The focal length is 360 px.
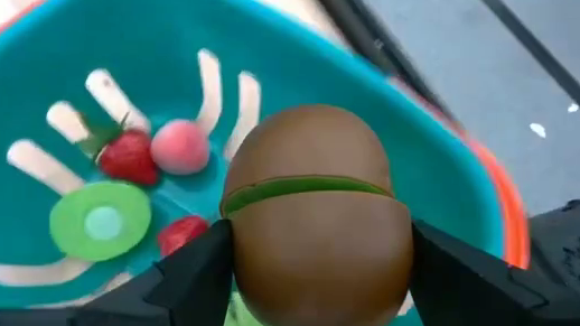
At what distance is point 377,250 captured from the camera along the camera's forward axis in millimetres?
83

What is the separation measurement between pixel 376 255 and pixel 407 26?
1462mm

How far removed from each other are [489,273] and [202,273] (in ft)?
0.185

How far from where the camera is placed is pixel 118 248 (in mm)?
191

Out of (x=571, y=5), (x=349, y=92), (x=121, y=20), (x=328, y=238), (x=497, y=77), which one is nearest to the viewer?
(x=328, y=238)

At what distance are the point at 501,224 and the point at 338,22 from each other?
0.199m

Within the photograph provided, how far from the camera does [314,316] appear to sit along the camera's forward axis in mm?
82

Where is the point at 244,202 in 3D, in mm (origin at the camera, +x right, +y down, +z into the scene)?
(-12, 11, 97)

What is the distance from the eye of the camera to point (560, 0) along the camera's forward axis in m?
1.480

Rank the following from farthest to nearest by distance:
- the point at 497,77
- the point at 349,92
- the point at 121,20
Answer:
the point at 497,77
the point at 121,20
the point at 349,92

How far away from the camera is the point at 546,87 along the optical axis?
1304 mm

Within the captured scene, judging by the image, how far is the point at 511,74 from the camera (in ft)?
4.328

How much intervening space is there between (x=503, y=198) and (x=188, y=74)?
0.174 m

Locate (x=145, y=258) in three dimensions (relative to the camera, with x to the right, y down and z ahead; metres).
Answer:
(-0.084, 0.055, 0.206)

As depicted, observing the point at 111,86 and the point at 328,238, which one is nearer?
the point at 328,238

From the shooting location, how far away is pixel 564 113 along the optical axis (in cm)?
126.5

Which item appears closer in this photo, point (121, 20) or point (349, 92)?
point (349, 92)

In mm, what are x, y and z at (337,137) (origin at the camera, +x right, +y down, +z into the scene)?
(13, -7, 97)

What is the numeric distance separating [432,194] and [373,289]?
0.298 feet

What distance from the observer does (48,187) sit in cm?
19.1

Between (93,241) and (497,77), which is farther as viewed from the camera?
(497,77)

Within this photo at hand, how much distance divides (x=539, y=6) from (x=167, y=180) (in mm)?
1756

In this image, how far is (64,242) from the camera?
18.1 centimetres
